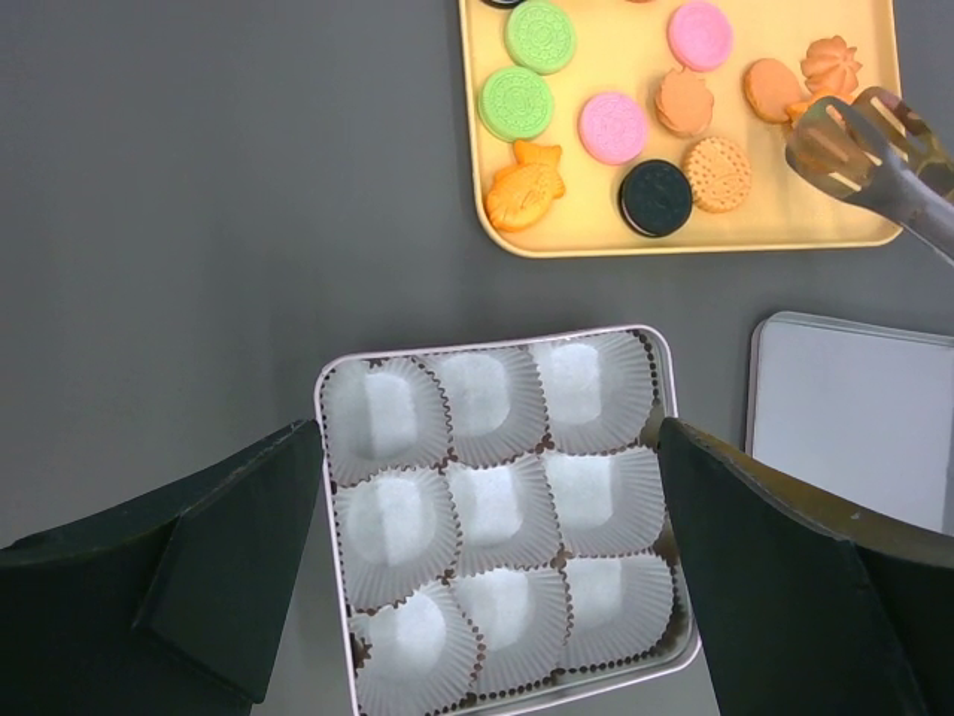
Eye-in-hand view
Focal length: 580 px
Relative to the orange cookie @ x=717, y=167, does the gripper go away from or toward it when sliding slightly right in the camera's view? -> toward
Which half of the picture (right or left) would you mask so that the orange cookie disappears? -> right
